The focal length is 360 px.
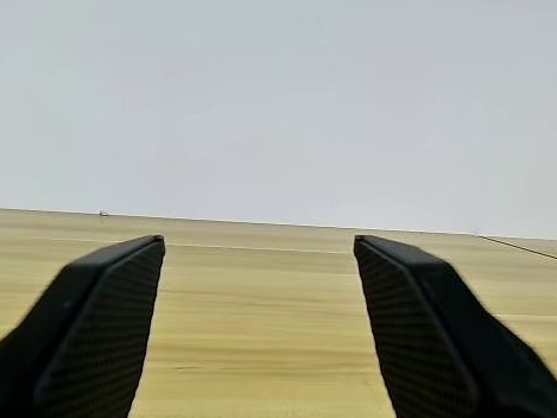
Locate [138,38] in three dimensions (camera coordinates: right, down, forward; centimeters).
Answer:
(-25.4, -30.8, 64.5)

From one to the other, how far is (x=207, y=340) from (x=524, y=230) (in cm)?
75.8

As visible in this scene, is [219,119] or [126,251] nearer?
[126,251]

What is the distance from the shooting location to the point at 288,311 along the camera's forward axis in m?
0.347

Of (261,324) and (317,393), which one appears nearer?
(317,393)

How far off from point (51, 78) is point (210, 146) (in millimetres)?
310

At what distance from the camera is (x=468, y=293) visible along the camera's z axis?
67 millimetres

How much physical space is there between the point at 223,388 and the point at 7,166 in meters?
0.682

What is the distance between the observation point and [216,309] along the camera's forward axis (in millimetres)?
339

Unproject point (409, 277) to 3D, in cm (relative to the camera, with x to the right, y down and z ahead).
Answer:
(2.6, 1.3, 7.2)

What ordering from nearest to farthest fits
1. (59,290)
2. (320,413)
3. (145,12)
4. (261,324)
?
(59,290), (320,413), (261,324), (145,12)

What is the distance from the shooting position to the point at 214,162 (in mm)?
707

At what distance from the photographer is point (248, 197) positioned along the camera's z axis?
2.390 ft

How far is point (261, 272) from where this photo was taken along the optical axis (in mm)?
451

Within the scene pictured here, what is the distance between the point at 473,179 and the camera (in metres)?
0.752

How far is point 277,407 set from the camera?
8.45 inches

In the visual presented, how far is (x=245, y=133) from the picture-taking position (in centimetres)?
70.1

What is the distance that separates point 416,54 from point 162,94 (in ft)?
1.589

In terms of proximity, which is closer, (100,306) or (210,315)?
(100,306)

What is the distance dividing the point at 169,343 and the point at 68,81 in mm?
588

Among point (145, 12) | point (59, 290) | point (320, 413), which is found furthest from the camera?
point (145, 12)

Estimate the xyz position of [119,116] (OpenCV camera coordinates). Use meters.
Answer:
(-0.301, -0.174, 0.670)

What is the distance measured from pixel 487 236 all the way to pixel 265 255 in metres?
0.527
